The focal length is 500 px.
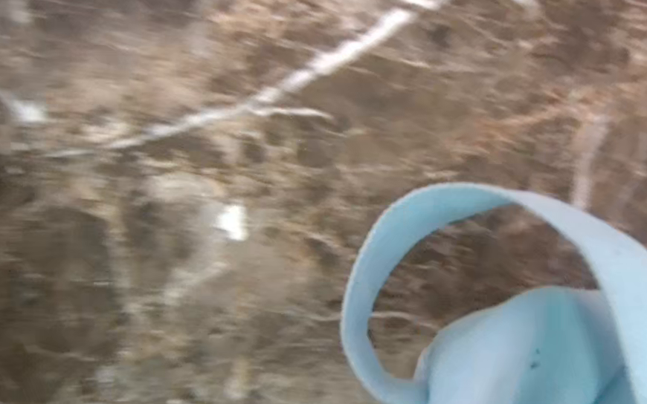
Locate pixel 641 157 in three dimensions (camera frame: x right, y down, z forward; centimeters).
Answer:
(10.9, -1.4, 15.2)

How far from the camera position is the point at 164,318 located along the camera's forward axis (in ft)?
0.597

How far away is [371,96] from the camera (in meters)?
0.173

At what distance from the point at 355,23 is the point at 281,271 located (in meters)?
0.083

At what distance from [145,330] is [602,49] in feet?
0.585

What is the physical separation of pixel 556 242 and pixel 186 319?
0.125 m

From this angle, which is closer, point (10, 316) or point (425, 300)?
point (425, 300)

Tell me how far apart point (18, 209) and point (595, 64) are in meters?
0.200

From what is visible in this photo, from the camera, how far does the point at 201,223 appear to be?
0.597ft

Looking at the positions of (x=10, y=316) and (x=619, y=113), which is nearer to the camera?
(x=619, y=113)

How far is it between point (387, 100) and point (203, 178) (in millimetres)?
67

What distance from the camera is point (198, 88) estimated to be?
18.6cm

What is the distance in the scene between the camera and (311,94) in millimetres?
178

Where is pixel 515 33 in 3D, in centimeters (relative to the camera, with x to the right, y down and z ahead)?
(6.7, -5.5, 16.4)

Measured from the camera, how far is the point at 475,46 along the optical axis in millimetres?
167

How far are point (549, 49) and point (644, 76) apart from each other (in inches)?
1.36

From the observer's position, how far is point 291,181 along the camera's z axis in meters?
0.177

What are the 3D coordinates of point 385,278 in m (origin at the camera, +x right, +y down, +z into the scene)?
(0.022, 0.024, 0.167)

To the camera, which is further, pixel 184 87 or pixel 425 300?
pixel 184 87

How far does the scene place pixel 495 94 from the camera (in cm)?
16.4

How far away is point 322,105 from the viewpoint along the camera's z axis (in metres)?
0.177
